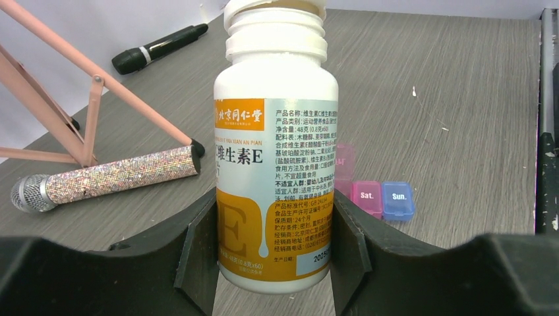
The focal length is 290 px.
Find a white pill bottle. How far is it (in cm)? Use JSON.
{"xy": [274, 89], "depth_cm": 9.2}
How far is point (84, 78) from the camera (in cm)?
56.1
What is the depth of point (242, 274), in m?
0.105
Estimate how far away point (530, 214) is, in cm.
27.5
